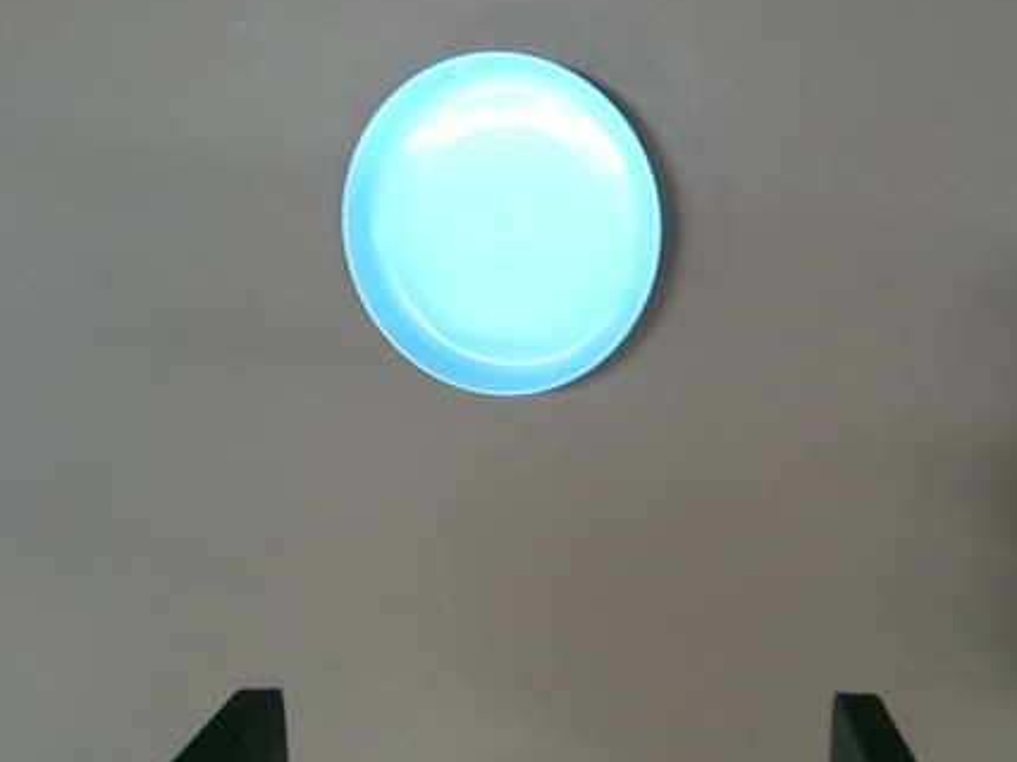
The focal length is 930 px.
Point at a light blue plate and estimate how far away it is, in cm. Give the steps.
Position in the image: (500, 192)
Edges: (502, 53), (502, 395)
Apparent size = 395 - 53 = 342 px
Real size ~ 18.5 cm
Distance from the camera = focal length * real size / apparent size = 930 * 18.5 / 342 = 50.3 cm
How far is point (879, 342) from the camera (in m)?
0.487
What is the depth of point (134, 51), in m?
0.560
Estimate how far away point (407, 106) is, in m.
0.506
